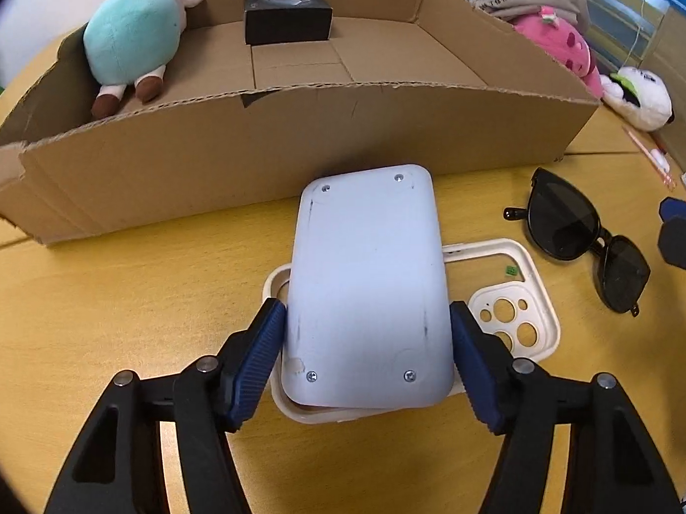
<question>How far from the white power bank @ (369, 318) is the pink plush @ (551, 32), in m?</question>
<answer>0.505 m</answer>
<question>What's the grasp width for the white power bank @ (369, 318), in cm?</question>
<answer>6.0 cm</answer>
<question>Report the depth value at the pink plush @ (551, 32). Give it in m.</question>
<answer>0.345 m</answer>
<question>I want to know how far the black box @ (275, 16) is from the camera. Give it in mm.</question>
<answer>259 mm</answer>
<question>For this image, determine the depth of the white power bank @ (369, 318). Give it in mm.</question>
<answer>105 mm</answer>
